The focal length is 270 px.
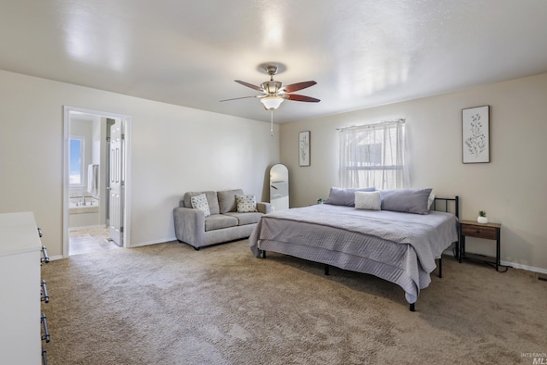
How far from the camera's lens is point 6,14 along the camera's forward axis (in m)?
2.08

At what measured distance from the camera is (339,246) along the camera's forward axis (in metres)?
3.05

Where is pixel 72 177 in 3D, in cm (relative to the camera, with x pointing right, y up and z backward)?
(-505, 13, -675)

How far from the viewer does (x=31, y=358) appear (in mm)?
1175

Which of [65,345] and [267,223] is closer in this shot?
[65,345]

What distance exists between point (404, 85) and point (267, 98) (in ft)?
6.67

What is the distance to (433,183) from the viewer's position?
4336mm

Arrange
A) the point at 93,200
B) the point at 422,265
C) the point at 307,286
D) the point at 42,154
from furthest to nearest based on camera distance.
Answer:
the point at 93,200
the point at 42,154
the point at 307,286
the point at 422,265

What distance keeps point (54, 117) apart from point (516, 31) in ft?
17.3

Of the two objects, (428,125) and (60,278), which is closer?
(60,278)

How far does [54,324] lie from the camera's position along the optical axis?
216 centimetres

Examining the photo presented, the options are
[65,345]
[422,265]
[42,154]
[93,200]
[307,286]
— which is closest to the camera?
[65,345]

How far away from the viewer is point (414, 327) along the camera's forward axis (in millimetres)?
2214

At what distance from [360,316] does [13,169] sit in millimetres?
4368

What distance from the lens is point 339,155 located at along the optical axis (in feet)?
18.0

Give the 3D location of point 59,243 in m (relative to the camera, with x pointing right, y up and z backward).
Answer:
(-2.98, -0.84, -3.76)

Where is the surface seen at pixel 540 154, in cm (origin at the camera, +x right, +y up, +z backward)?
(333, 36, -345)

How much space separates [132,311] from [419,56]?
376cm

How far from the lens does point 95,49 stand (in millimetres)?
2658

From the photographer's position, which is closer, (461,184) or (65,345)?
(65,345)

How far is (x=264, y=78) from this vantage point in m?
3.47

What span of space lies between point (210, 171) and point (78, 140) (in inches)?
155

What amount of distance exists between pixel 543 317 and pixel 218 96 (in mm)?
4513
